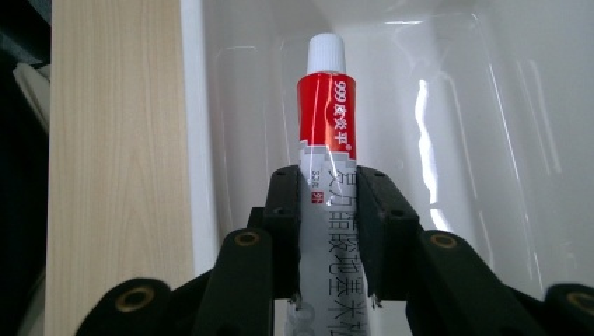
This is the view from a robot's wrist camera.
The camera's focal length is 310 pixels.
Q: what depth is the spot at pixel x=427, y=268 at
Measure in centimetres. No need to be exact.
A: 6 centimetres.
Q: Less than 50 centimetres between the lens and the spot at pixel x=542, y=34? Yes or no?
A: Yes.
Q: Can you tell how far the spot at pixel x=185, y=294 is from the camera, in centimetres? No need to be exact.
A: 6 centimetres.
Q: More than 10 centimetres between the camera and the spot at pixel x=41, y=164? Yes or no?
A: Yes.
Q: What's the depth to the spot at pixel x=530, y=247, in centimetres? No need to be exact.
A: 20 centimetres.
